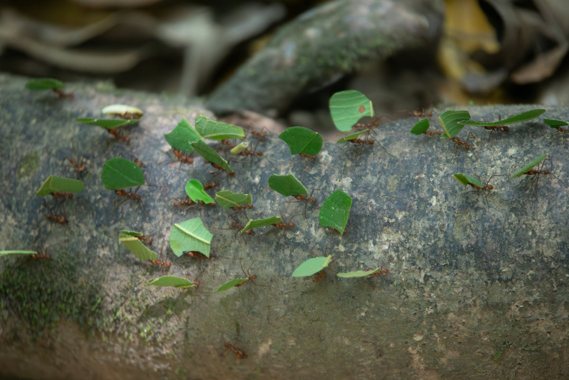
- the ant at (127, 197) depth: 17.5 cm
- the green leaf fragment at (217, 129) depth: 17.4 cm
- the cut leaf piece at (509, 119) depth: 15.5 cm
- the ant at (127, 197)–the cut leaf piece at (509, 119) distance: 12.5 cm
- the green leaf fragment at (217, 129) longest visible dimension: 1.7 cm
